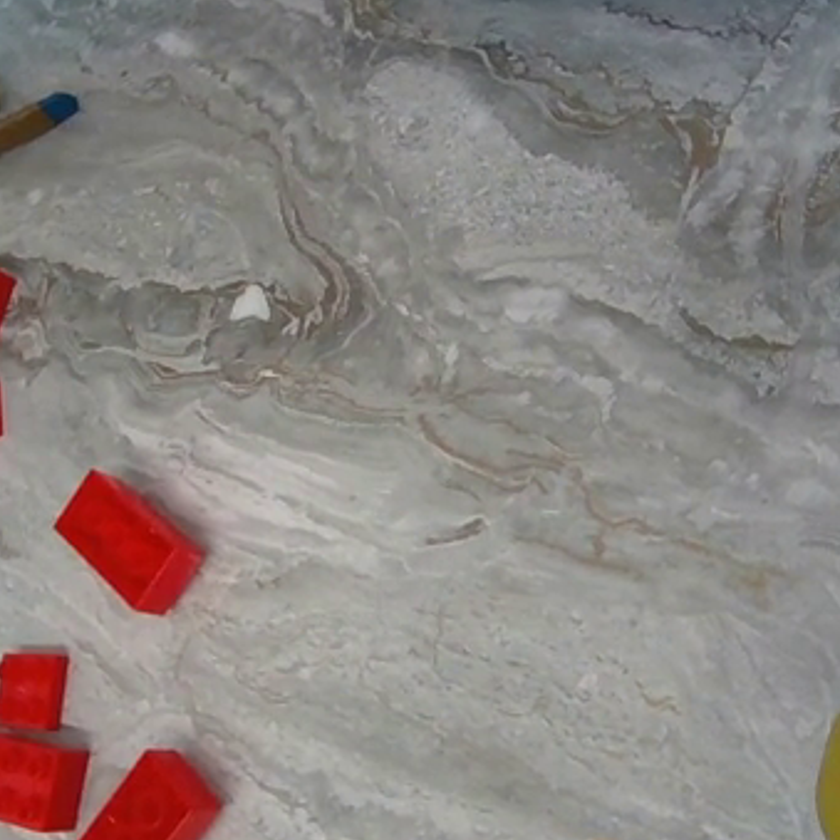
- Move the jaws to point at the red lego seen at x=154, y=818: how far each way in inches? Tell me briefly.
- 2.7 in left and 8.6 in down to line up with the red lego seen at x=154, y=818.
- Tell me whether the jaws would still fall short of the red lego seen at x=154, y=818 once pushed 10 in along their axis.
- No.
